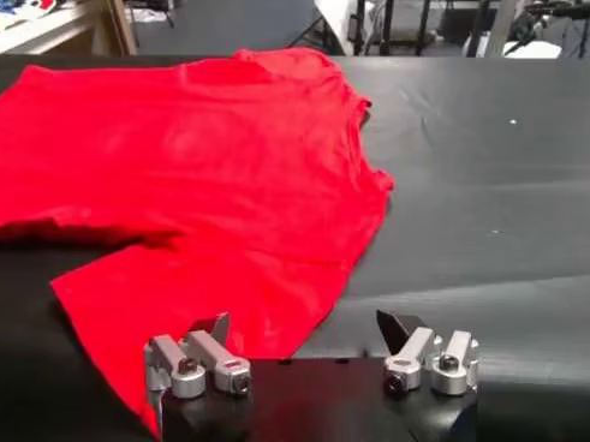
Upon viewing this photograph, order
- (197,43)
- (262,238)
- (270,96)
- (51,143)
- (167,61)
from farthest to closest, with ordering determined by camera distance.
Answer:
1. (197,43)
2. (167,61)
3. (270,96)
4. (51,143)
5. (262,238)

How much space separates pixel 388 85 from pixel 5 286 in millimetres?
503

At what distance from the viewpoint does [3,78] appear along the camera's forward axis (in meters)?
0.614

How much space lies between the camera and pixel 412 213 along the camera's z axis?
1.132 feet

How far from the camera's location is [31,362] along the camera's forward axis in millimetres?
236

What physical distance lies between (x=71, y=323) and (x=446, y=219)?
295 mm

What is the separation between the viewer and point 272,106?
1.549 feet

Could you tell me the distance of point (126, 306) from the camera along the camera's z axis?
25.1 cm

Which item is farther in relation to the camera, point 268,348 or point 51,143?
point 51,143

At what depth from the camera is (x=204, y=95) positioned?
19.31 inches

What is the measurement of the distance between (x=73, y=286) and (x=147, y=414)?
110mm

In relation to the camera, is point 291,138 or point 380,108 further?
point 380,108

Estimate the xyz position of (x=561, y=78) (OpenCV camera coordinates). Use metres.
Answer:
(0.382, -0.204, 0.574)

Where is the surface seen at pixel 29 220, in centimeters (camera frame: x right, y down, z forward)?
(-21.0, 0.0, 30.6)

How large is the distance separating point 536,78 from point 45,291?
656mm

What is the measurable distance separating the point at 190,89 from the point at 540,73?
1.658 feet

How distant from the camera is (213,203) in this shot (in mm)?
335

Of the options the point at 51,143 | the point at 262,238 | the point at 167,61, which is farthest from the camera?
the point at 167,61

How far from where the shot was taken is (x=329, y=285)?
0.888 feet

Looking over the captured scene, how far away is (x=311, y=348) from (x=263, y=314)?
0.036 metres

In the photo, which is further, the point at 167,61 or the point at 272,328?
the point at 167,61

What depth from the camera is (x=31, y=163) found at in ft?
1.257

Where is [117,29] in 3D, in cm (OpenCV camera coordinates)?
(-51.2, -55.1, 112.8)
